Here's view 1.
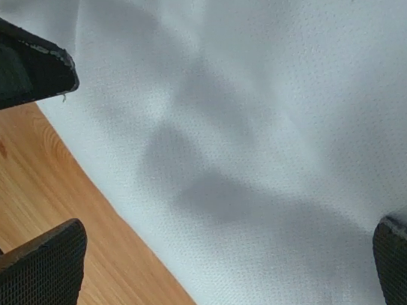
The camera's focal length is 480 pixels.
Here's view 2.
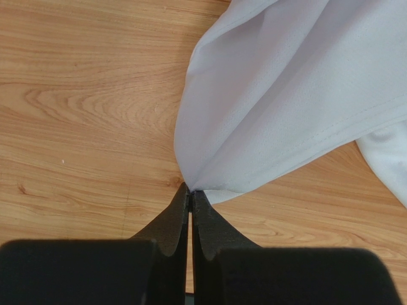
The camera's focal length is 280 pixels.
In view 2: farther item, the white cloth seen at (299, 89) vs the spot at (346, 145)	spot at (346, 145)
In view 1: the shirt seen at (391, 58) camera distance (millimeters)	123
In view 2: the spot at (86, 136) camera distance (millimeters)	211
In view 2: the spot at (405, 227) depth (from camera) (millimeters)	253
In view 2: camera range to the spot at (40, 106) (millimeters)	202
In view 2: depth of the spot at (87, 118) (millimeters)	207
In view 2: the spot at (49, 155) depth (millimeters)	215
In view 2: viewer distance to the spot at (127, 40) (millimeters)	191
